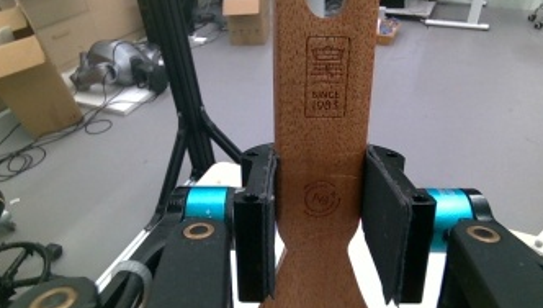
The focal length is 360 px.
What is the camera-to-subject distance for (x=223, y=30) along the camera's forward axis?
3160 mm

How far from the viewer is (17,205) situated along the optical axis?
1558mm

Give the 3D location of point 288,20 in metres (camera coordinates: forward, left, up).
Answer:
(0.089, -0.004, 0.033)

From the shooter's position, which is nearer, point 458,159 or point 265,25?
point 458,159

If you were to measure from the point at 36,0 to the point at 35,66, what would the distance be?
30.13 inches

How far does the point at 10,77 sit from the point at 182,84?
1040mm

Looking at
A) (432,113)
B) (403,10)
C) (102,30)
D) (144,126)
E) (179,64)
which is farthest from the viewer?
(403,10)

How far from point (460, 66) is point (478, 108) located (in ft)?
1.797

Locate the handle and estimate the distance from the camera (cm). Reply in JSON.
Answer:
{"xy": [323, 84], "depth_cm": 9.2}

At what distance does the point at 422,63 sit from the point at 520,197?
1.270 metres

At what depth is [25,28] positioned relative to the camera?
2003 mm

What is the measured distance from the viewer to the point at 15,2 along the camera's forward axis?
2128 mm

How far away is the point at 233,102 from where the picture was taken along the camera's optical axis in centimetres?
209.9

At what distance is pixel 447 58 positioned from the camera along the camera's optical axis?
7.782 feet

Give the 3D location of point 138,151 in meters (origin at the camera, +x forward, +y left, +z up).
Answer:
(1.809, 0.668, 0.012)

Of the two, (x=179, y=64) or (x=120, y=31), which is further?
(x=120, y=31)

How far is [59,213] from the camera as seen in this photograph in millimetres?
1500

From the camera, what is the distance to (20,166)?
1.790 meters
